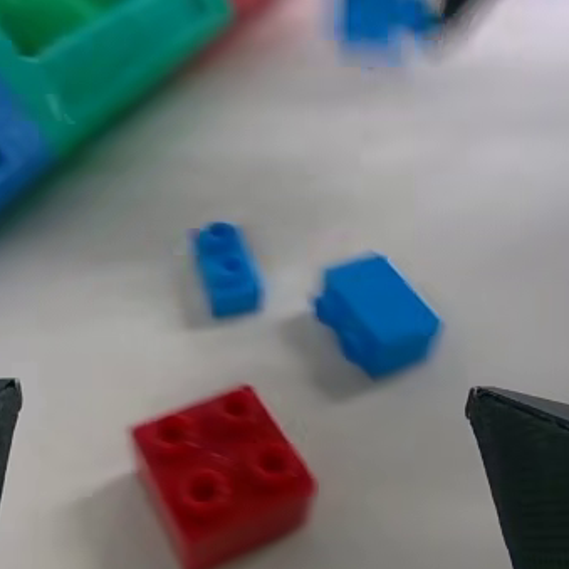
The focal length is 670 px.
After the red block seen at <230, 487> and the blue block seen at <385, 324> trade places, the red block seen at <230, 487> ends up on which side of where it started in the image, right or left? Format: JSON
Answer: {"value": "right"}
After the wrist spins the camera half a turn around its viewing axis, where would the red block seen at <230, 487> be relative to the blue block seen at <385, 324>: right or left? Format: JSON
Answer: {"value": "right"}
